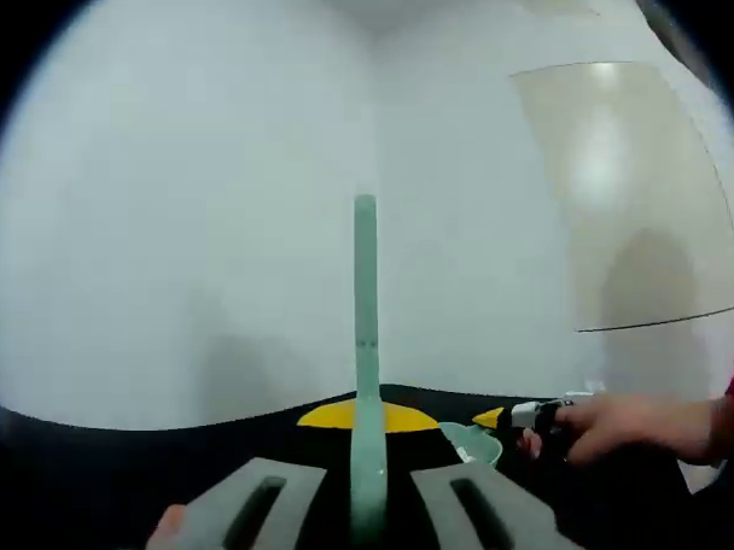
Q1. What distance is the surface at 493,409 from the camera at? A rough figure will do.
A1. 0.42m

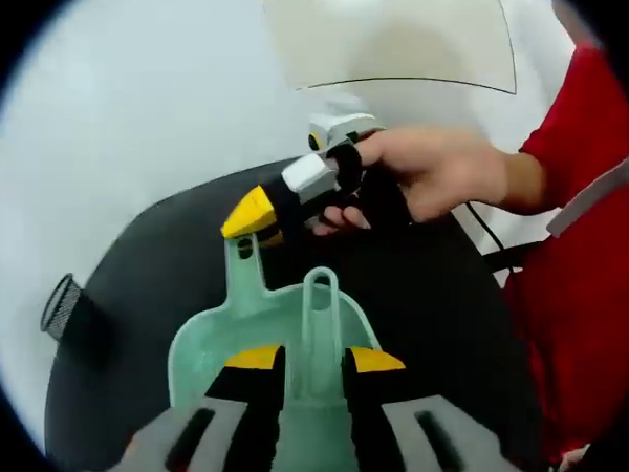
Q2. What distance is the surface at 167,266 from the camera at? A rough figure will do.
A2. 0.25m

